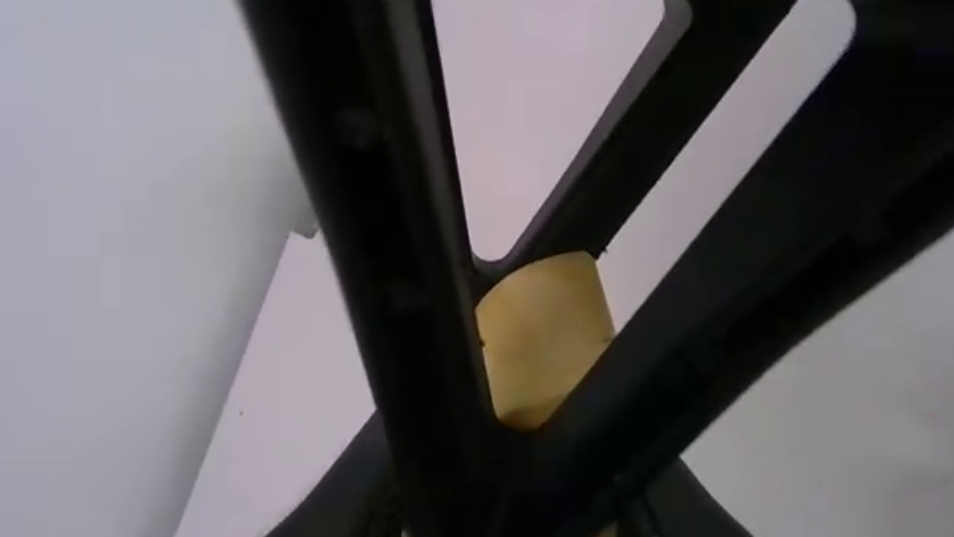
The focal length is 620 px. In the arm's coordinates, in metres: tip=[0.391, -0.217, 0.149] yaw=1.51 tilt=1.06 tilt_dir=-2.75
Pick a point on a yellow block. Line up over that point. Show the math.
Yellow block: pixel (543, 340)
Spot straight below the gripper: (806, 448)
Offset right in the image ≈ 0.019 m, after correcting for the viewing angle (in raw pixels, the point is left of the landing spot)
Offset up in the image ≈ 0.006 m
Image right, in the arm's axes = (cos(yaw), sin(yaw)) = (cos(1.51), sin(1.51)) = (0.061, 0.998)
Image up, in the arm's axes = (-sin(yaw), cos(yaw)) = (-0.998, 0.061)
Move = offset right · image right + offset up · image up = 0.019 · (0.061, 0.998) + 0.006 · (-0.998, 0.061) = (-0.005, 0.019) m
New position = tip + move = (0.391, -0.217) + (-0.005, 0.019) = (0.386, -0.198) m
Length of the move = √((-0.005)² + 0.019²) = 0.01965 m
Lined up before moving (within 0.02 m)? 0.01965 < 0.02, so yes
